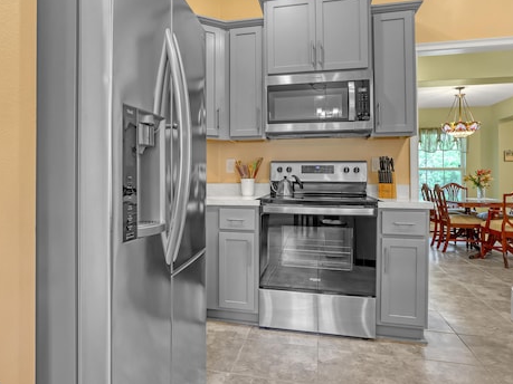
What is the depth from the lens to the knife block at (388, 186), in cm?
310.9
